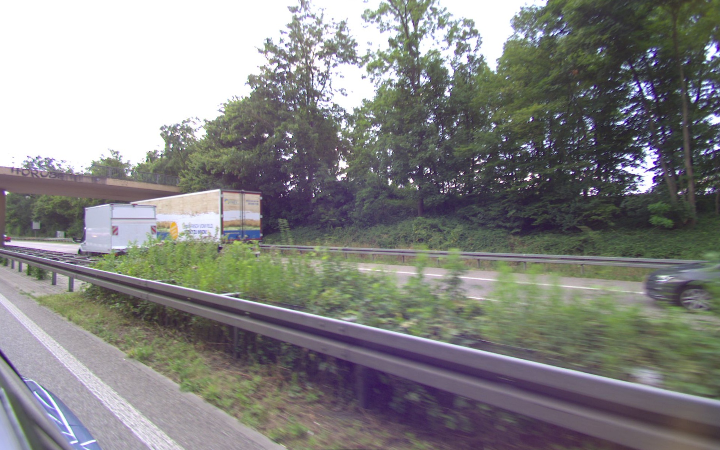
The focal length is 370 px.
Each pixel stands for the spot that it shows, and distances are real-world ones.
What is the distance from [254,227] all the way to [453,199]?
12253 mm

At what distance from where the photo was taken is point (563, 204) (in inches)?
832

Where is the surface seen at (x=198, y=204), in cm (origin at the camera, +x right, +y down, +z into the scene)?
(-897, -109, 2156)

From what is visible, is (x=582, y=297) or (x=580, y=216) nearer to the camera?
(x=582, y=297)

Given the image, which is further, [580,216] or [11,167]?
[11,167]

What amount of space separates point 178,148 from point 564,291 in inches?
2014

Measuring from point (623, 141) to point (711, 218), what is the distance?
5.14 meters

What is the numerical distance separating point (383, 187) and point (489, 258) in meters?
15.9

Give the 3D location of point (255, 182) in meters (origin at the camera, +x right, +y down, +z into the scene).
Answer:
(-8.78, -3.53, 33.25)

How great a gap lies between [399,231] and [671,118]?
1380cm

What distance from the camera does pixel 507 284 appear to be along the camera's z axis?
12.0 metres

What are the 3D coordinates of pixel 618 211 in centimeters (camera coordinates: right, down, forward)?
(1150, -52, 1628)

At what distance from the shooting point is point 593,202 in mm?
16752

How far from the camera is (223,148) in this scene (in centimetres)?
3540

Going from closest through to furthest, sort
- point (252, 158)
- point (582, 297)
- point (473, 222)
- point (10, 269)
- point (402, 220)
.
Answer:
point (582, 297)
point (10, 269)
point (473, 222)
point (402, 220)
point (252, 158)

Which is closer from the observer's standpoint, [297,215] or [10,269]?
[10,269]

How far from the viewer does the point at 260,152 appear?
30.7 metres

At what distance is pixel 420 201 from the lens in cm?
2519

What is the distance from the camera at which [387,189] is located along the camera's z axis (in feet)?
102

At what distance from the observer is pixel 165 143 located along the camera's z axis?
5445 cm

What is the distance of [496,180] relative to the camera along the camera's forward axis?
2272cm

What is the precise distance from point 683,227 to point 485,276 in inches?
361

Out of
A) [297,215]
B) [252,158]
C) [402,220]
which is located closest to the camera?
[402,220]
